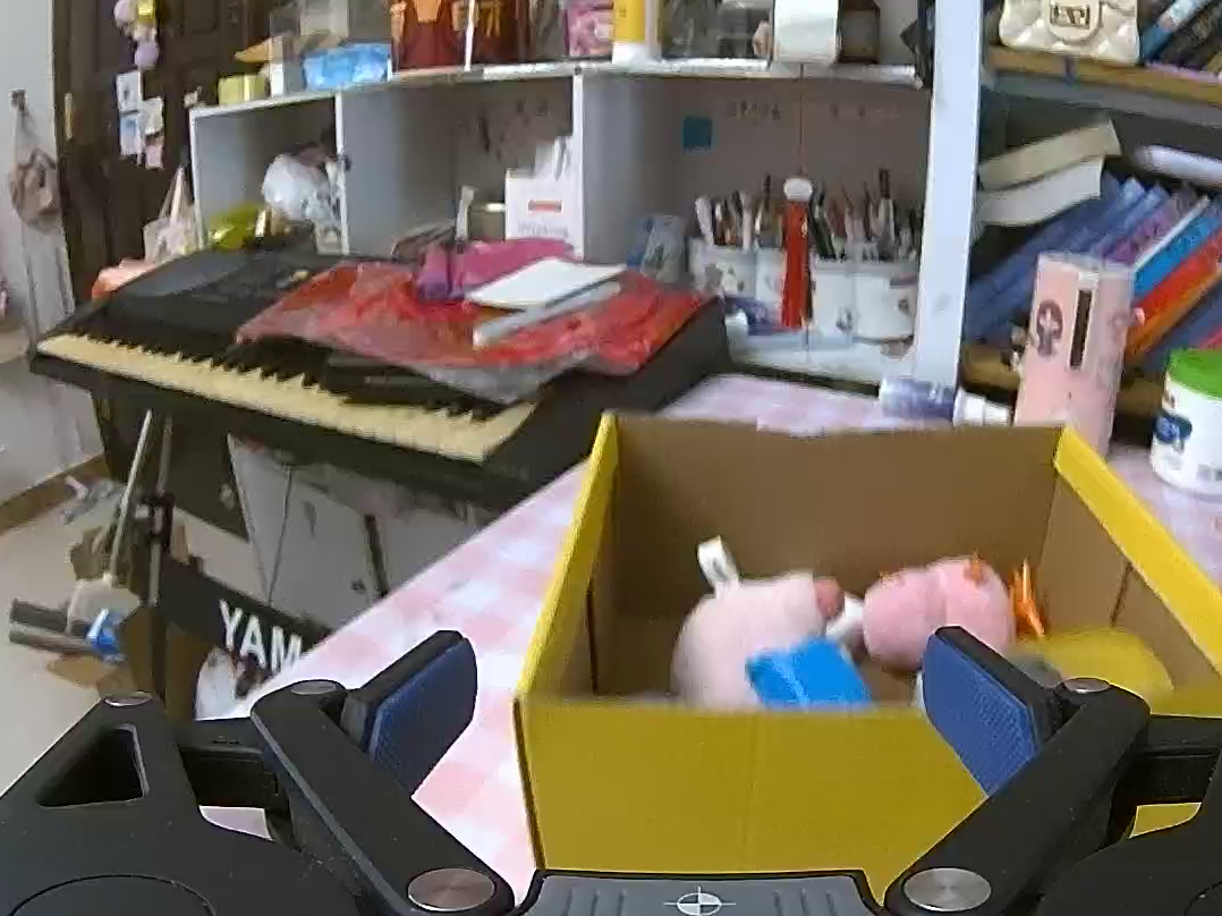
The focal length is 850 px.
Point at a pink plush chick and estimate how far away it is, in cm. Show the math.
Location: (948, 594)
Opposite edges: (864, 631), (1007, 596)
Size in pixels = √((1007 - 864)² + (631 - 596)²) = 147 px
Physical size ≈ 7.3 cm
Distance from the camera = focal length × physical size / size in pixels = 850 × 7.3 / 147 = 42.2 cm
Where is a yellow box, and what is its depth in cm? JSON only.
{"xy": [639, 783], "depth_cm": 22.7}
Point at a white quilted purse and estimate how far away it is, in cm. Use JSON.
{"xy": [1068, 6], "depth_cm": 60.4}
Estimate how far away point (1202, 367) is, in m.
0.596
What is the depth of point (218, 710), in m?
1.181
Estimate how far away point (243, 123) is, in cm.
122.3
